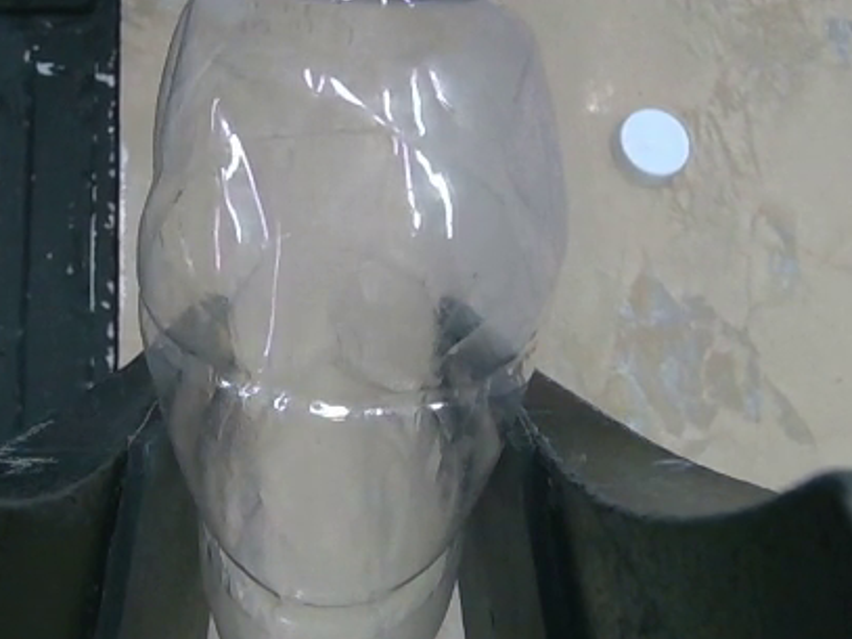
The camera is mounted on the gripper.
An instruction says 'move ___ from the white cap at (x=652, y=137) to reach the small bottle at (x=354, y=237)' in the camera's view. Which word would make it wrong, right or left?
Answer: right
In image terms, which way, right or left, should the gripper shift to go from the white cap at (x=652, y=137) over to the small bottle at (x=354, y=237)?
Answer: left
